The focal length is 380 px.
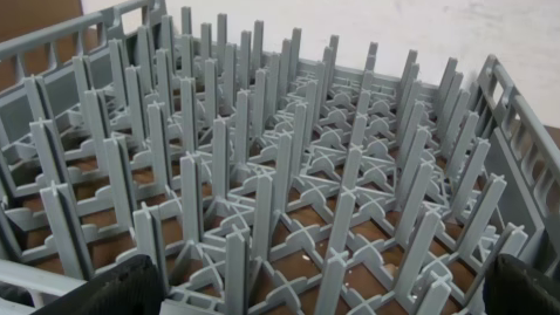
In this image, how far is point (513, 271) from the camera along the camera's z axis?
0.257 feet

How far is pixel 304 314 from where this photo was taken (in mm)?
250

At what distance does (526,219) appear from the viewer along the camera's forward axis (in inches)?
11.37

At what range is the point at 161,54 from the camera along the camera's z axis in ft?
1.485

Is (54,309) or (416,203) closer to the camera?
(54,309)

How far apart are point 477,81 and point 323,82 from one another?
0.692 ft

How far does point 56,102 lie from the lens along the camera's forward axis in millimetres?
414

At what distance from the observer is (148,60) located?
1.751 feet

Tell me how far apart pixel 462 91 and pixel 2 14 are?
0.629m

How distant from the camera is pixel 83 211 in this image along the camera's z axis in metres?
0.324

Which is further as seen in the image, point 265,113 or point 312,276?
point 265,113

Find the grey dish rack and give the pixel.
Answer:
(292, 165)

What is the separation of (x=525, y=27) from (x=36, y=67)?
0.596m

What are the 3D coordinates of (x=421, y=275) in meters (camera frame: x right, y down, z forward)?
(0.106, 0.089, 0.279)

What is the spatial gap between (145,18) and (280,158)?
1.154ft

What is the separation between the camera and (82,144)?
372 millimetres

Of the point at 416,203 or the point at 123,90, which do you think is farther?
the point at 123,90

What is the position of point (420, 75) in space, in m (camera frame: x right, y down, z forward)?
(0.215, -0.126, 0.562)
